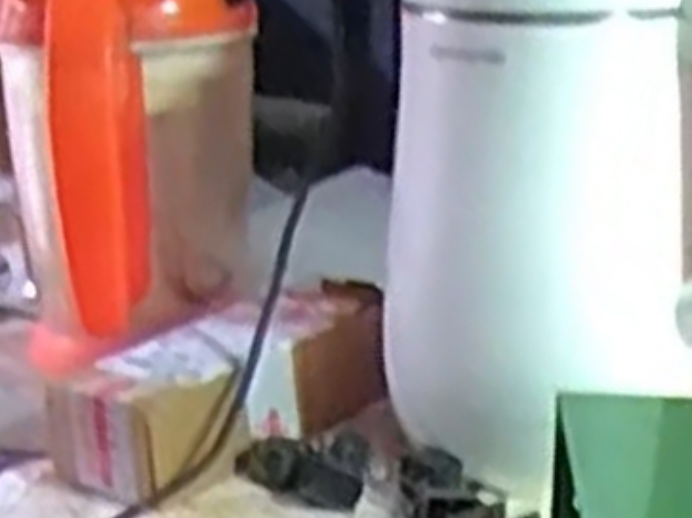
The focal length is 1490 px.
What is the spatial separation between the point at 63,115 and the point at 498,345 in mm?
280

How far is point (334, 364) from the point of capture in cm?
85.8

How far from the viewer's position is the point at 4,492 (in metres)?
0.759

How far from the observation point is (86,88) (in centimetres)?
82.3

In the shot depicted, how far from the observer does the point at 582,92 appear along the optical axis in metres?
0.737

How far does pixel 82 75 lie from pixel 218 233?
187 mm

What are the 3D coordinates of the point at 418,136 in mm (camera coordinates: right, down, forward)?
(37, -63, 771)

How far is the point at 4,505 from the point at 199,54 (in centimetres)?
31.7

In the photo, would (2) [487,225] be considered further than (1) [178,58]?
No

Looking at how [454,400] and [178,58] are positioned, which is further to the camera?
[178,58]

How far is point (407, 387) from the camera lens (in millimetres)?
797

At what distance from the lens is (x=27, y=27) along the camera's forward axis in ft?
2.984

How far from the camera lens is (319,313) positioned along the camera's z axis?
87.7 cm

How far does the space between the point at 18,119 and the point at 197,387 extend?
10.15 inches

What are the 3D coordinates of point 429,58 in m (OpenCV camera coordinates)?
(0.041, -0.099, 0.745)

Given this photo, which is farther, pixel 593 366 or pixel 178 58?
pixel 178 58

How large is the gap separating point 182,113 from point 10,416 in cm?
21.4

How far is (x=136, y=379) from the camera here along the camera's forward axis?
2.491 feet

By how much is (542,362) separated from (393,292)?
0.087m

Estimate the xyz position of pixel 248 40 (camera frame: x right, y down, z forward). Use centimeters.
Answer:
(-6.1, -13.6, 93.3)

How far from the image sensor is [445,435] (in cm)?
78.9
